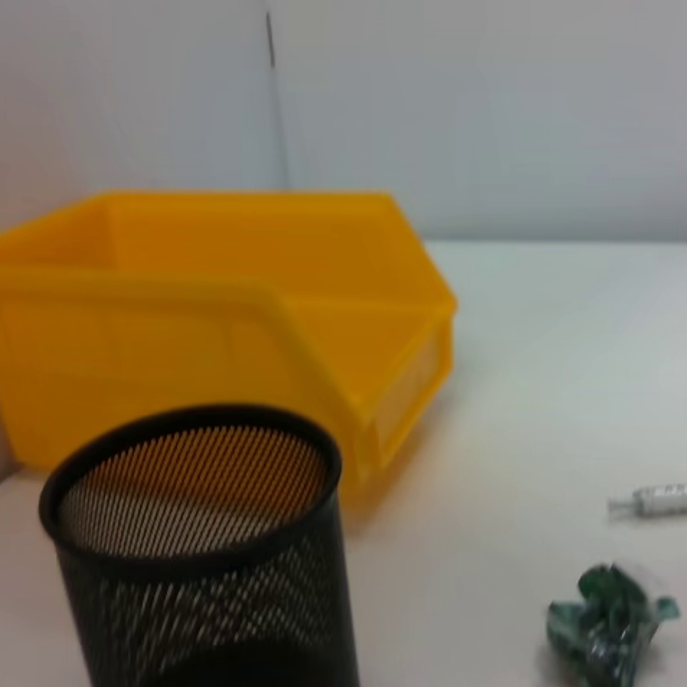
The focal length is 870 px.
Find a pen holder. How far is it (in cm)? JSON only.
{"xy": [193, 526], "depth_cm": 29.5}
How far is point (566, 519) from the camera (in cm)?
38.4
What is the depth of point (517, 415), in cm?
47.5
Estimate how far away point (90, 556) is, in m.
0.217
